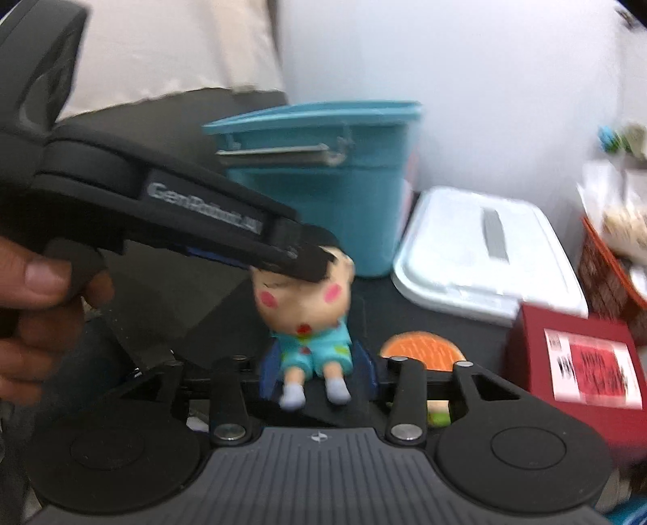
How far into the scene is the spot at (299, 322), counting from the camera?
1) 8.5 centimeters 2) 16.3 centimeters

2

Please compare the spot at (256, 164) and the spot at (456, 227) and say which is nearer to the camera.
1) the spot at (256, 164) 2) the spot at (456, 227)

1

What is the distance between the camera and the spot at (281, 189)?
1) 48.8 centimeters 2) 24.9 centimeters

2

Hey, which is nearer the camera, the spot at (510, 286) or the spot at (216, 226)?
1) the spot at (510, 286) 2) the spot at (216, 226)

2

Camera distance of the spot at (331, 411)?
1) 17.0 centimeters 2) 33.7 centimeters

1

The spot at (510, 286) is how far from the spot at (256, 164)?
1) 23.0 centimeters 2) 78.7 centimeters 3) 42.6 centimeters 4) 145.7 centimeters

1

